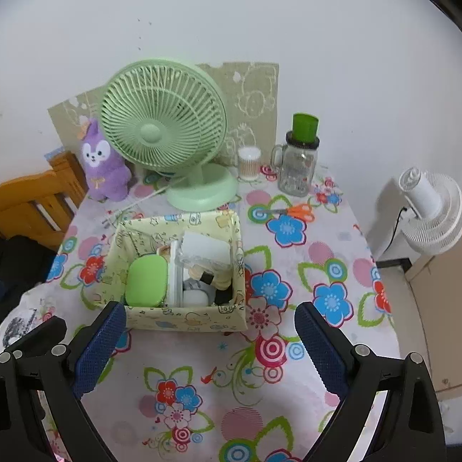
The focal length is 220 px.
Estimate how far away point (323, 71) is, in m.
0.340
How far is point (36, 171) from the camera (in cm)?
53.9
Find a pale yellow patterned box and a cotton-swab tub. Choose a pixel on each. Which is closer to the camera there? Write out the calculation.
Pale yellow patterned box: at (183, 318), depth: about 24.7 cm
Cotton-swab tub: at (248, 164), depth: about 47.9 cm
Compare the depths: 24.7 < 47.9
Closer: pale yellow patterned box
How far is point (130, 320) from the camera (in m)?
0.273
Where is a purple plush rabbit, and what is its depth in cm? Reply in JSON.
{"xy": [101, 166], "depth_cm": 45.8}
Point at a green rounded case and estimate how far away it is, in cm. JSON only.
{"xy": [145, 280], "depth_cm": 32.7}
